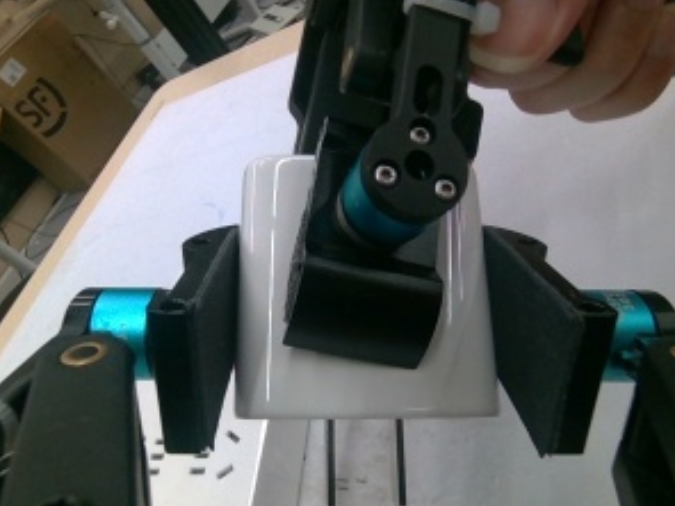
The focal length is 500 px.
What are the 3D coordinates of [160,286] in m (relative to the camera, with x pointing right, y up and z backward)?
(-0.127, -0.024, -0.347)

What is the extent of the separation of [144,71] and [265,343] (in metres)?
3.11

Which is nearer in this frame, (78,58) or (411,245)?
(411,245)

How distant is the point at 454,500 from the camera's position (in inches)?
6.50

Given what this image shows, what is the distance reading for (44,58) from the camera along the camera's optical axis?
2.35 metres

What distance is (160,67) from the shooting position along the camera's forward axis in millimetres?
2681

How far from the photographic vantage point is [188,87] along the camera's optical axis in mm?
622

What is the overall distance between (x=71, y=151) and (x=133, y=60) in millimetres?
676

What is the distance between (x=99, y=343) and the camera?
0.07 metres

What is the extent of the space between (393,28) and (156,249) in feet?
1.06

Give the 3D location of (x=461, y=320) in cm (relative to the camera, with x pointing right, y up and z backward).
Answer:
(2.3, -1.2, -9.2)

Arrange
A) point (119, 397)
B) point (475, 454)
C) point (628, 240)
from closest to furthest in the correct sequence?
point (119, 397), point (475, 454), point (628, 240)

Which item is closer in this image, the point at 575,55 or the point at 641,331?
the point at 641,331

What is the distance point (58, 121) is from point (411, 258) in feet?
9.11

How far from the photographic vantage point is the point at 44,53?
2348 mm

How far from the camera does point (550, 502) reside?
15.3 cm

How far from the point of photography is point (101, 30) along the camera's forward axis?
2596mm
